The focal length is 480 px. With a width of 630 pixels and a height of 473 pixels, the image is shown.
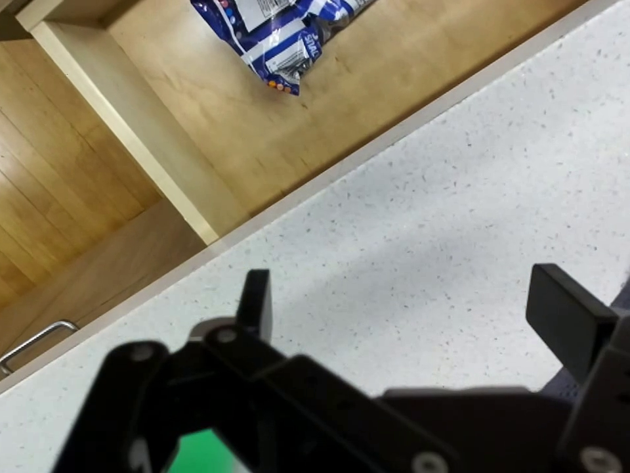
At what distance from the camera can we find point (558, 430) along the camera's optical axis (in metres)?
0.087

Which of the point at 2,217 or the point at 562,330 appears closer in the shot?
the point at 562,330

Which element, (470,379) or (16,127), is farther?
(16,127)

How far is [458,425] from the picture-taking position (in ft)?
0.293

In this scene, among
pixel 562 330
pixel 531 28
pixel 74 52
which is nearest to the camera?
pixel 562 330

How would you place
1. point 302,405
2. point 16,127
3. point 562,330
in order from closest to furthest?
1. point 302,405
2. point 562,330
3. point 16,127

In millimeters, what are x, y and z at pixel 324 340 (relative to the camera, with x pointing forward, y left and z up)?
(340, -7, -74)

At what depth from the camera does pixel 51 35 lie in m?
0.322

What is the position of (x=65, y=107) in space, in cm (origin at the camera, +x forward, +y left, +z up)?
(116.4, 60.7, 31.4)

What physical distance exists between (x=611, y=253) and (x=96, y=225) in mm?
1243

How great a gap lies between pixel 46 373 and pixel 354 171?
0.886 feet

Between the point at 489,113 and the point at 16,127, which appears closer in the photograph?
the point at 489,113

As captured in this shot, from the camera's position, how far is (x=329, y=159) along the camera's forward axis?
44.8 centimetres

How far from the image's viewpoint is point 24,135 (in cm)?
120.1

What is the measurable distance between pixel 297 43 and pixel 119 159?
96.3 cm

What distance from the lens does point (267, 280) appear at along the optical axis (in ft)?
0.485

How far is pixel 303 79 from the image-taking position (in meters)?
0.422

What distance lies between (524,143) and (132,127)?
26.3cm

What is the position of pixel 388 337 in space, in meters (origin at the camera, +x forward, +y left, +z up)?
(0.340, -0.051, -0.071)

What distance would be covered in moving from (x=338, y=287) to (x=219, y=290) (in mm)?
81

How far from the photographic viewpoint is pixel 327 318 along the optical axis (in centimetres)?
33.4

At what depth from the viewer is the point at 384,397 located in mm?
97

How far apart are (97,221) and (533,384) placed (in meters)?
1.194
